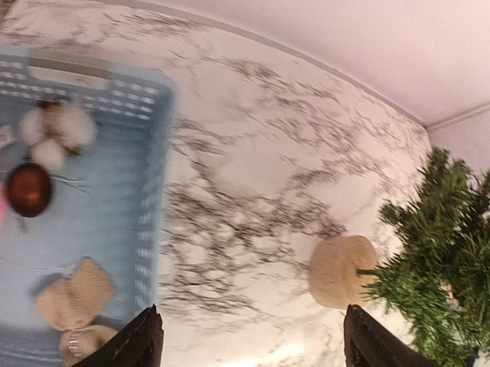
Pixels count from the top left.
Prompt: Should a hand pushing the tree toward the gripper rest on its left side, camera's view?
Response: no

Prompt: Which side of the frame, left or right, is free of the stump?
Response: left

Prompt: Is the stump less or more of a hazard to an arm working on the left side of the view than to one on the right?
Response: less

